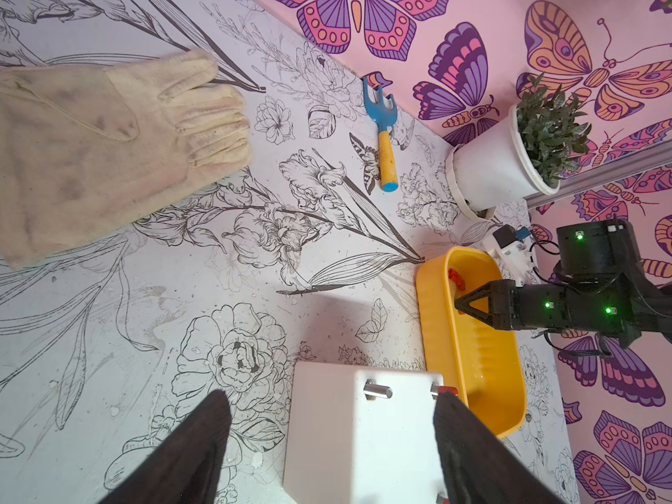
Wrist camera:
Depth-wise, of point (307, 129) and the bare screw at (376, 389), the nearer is the bare screw at (376, 389).
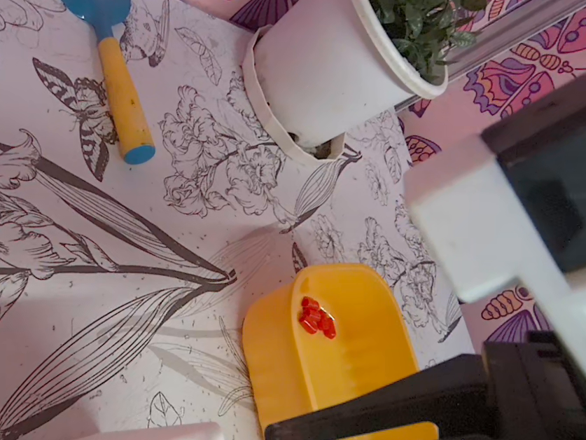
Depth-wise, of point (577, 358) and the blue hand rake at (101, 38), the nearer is point (577, 358).
